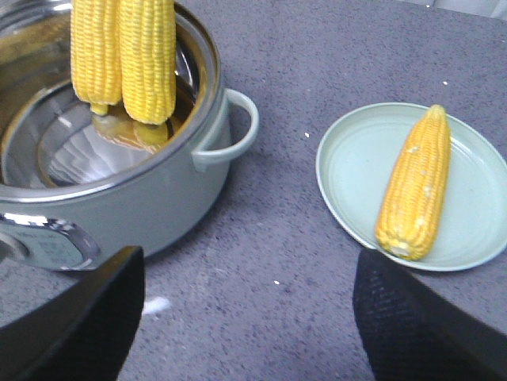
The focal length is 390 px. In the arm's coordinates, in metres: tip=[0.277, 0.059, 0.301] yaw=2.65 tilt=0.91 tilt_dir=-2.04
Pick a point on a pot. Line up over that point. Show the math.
Pot: pixel (83, 194)
Going straight down, the gripper lands at: (253, 365)
Gap right in the image ≈ -0.110 m
Gap up in the image ≈ 0.087 m
Image right, in the arm's axes = (cos(yaw), sin(yaw)) = (cos(2.65), sin(2.65)) = (-0.882, 0.472)
Image up, in the arm's axes = (-sin(yaw), cos(yaw)) = (-0.472, -0.882)
Move = gap right * image right + gap up * image up = -0.110 * (-0.882, 0.472) + 0.087 * (-0.472, -0.882) = (0.056, -0.129) m
Goal = tip + move = (0.277, 0.059) + (0.056, -0.129) = (0.333, -0.070) m
Distance to move = sqrt(0.056^2 + (-0.129)^2) = 0.141 m
Lined up to begin with (within 0.02 m)? 0.141 >= 0.02, so no
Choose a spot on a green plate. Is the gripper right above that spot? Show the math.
Green plate: pixel (360, 147)
Going straight down, the gripper lands at: (253, 365)
Gap right in the image ≈ 0.119 m
Gap up in the image ≈ 0.221 m
Image right, in the arm's axes = (cos(yaw), sin(yaw)) = (cos(2.65), sin(2.65)) = (-0.882, 0.472)
Image up, in the arm's axes = (-sin(yaw), cos(yaw)) = (-0.472, -0.882)
Move = gap right * image right + gap up * image up = 0.119 * (-0.882, 0.472) + 0.221 * (-0.472, -0.882) = (-0.209, -0.139) m
Goal = tip + move = (0.277, 0.059) + (-0.209, -0.139) = (0.068, -0.080) m
Distance to move = sqrt((-0.209)^2 + (-0.139)^2) = 0.251 m
Lined up (within 0.02 m)? 0.251 >= 0.02, so no
